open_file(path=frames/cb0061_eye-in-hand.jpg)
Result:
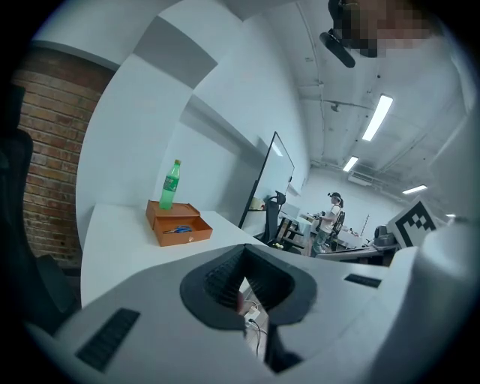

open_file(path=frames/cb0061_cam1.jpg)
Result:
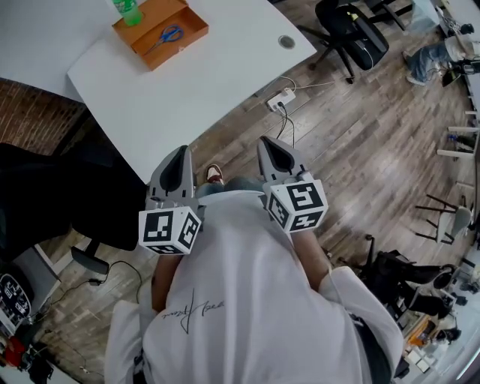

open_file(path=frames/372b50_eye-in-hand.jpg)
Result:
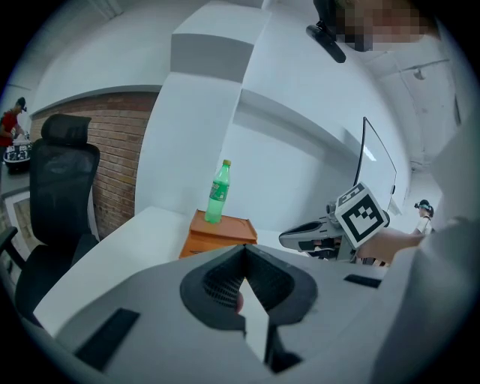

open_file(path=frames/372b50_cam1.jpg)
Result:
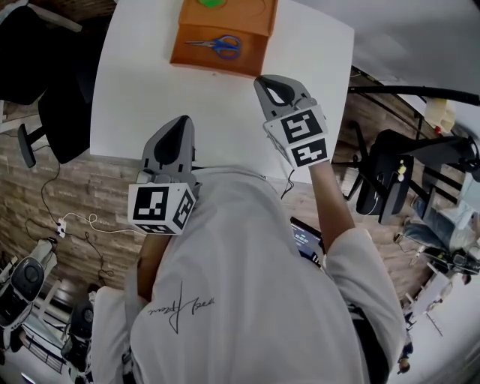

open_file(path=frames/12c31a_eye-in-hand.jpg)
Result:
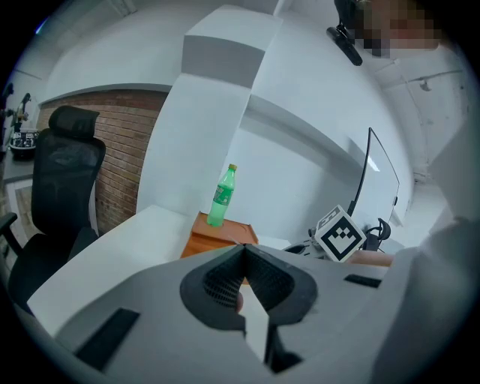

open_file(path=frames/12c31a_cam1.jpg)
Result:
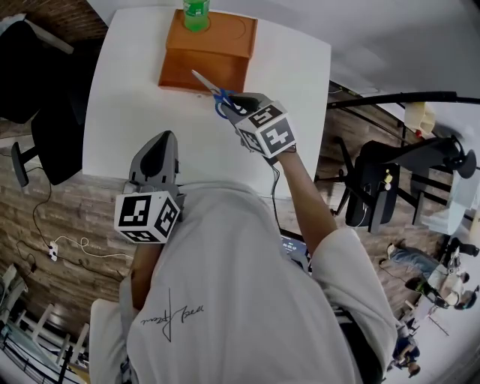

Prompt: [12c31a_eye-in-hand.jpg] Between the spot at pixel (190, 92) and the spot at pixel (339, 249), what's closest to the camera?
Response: The spot at pixel (339, 249)

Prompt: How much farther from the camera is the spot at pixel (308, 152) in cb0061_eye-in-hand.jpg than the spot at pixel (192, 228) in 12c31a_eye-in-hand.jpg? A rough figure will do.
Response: 307 centimeters

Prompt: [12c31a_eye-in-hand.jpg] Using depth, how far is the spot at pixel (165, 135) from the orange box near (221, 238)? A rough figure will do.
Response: 53 centimeters

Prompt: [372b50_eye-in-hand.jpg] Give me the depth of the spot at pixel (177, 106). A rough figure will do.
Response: 42 centimeters

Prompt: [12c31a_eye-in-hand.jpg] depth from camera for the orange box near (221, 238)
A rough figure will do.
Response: 36 centimeters

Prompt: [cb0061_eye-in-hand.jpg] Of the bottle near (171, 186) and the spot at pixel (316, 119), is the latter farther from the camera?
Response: Yes

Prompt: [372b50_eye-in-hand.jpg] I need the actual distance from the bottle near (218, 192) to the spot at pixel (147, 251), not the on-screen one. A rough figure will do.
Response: 29 centimeters

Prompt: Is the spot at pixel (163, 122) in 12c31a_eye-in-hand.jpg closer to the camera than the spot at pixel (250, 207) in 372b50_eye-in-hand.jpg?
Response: Yes

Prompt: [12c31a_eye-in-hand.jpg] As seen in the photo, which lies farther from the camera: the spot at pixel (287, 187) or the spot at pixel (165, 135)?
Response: The spot at pixel (287, 187)

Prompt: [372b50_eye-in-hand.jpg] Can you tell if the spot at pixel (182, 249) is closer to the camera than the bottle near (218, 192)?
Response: Yes

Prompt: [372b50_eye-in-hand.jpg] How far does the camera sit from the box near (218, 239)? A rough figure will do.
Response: 37 centimeters

